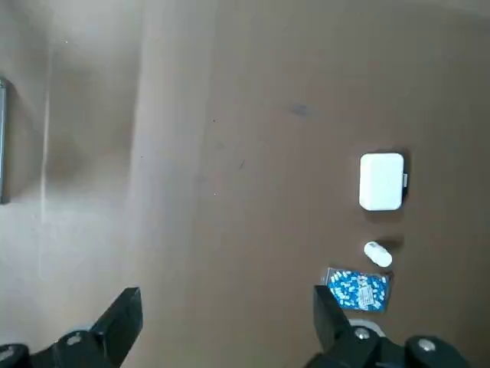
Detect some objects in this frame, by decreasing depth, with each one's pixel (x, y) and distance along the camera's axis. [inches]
- blue and white packet: [352, 290], 24.2 in
- small white bottle: [377, 253], 22.5 in
- white plastic box: [383, 179], 21.7 in

